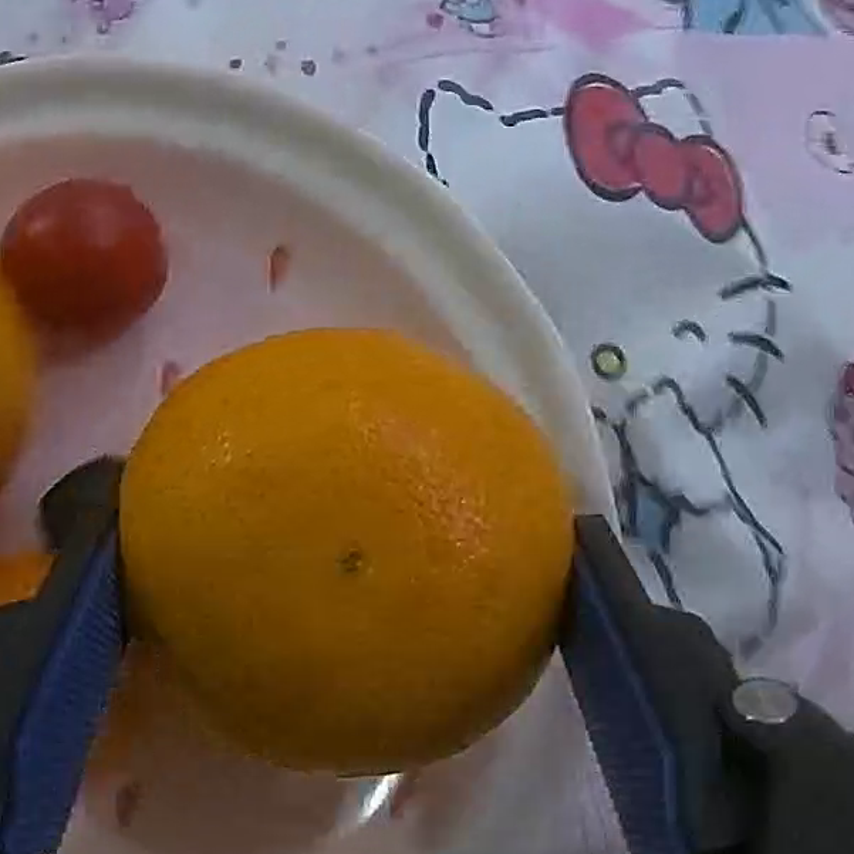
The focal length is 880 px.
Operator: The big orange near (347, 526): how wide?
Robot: The true width of the big orange near (347, 526) is 5.5 centimeters.
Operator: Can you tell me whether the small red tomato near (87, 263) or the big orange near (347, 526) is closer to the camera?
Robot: Out of the small red tomato near (87, 263) and the big orange near (347, 526), closest to the camera is the big orange.
